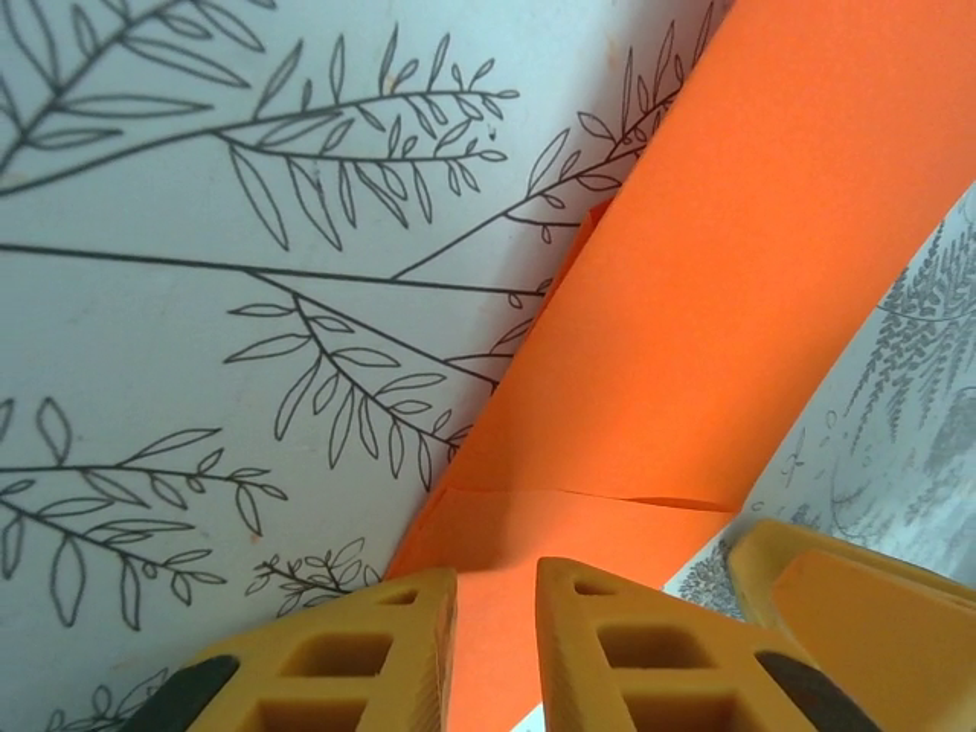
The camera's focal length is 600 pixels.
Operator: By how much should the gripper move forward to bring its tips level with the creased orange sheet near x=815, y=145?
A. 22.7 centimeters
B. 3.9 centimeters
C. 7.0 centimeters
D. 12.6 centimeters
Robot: B.
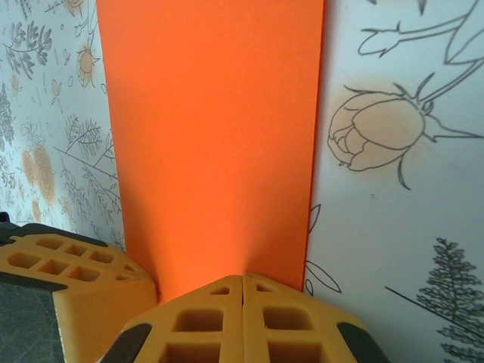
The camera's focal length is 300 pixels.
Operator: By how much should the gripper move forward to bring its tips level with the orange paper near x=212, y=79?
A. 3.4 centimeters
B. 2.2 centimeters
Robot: B.
